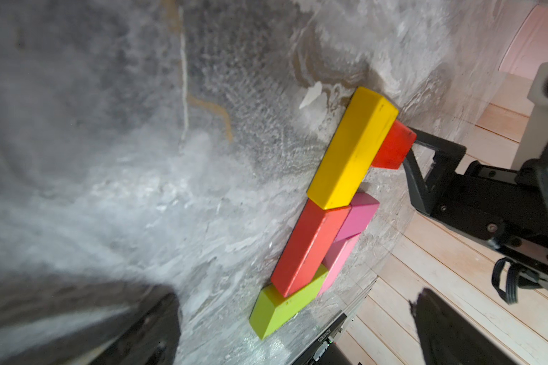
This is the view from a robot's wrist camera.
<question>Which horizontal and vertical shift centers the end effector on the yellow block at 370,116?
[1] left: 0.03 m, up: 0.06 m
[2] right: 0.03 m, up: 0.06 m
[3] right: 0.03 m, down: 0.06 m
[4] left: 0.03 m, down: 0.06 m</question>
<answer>2</answer>
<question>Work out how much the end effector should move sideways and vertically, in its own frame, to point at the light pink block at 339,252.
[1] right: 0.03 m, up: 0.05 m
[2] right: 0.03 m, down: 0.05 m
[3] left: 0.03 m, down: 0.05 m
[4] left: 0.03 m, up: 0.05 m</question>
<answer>2</answer>
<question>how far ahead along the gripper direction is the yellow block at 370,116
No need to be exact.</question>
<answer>0.05 m</answer>
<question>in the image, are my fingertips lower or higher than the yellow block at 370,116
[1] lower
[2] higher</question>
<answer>1</answer>
